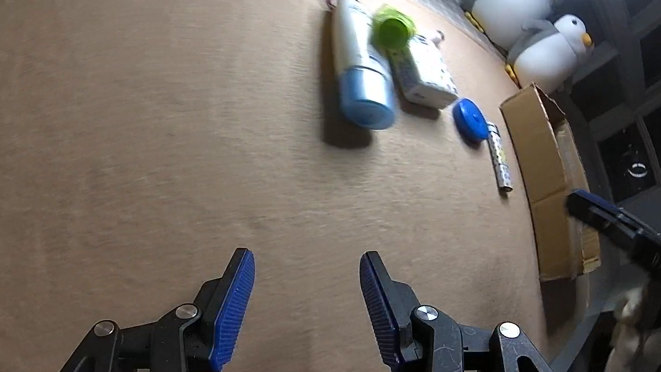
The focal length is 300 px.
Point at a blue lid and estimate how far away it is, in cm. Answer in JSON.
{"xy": [367, 99], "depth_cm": 18.5}
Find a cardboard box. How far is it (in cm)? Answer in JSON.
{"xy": [550, 165], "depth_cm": 26.0}
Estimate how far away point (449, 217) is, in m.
0.229
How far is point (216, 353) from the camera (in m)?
0.065
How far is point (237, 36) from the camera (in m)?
0.201
